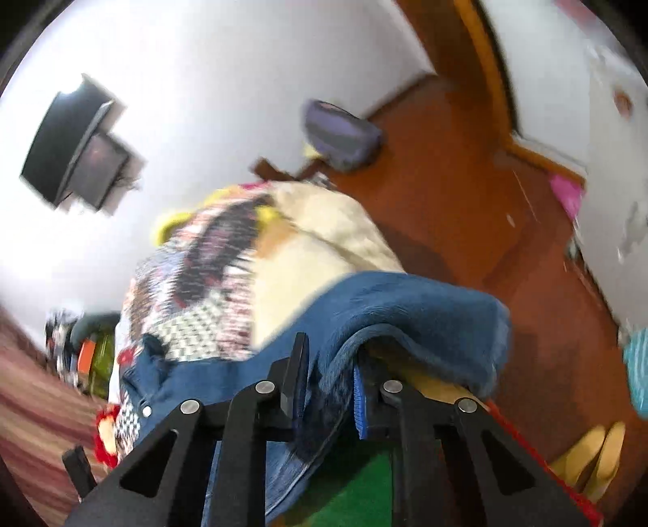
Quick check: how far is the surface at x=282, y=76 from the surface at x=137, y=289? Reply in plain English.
About 1321mm, straight-line.
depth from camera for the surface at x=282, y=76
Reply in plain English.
Depth: 1087mm.
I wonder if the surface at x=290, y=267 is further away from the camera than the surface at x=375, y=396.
yes
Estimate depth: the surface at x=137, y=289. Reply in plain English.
Roughly 651mm.
